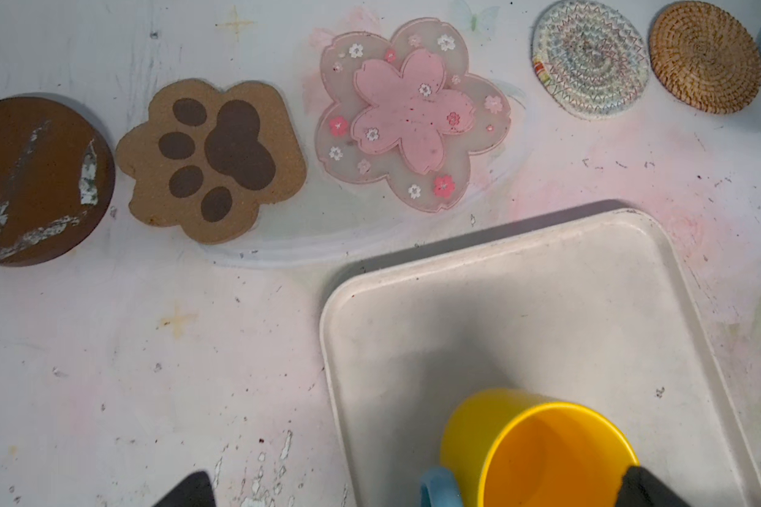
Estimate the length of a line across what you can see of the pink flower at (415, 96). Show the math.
Physical size: about 9.9 cm
Edges: (370, 155), (443, 61)
Apparent size = sqrt((443 - 370)^2 + (155 - 61)^2) = 119 px
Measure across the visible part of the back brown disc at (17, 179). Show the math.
Physical size: about 11.2 cm
Edges: (17, 97), (17, 265)
Apparent size = 265 - 97 = 168 px
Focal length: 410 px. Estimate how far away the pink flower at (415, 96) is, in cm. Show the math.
Distance = focal length * physical size / apparent size = 410 * 9.9 / 119 = 34.1 cm
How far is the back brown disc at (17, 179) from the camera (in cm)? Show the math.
Distance = focal length * physical size / apparent size = 410 * 11.2 / 168 = 27.3 cm
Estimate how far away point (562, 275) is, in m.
0.312
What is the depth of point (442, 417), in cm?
28.0
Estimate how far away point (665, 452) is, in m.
0.296
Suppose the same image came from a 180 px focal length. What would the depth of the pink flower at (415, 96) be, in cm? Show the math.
Distance = focal length * physical size / apparent size = 180 * 9.9 / 119 = 15.0 cm
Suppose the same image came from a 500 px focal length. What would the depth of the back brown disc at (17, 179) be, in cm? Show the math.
Distance = focal length * physical size / apparent size = 500 * 11.2 / 168 = 33.3 cm
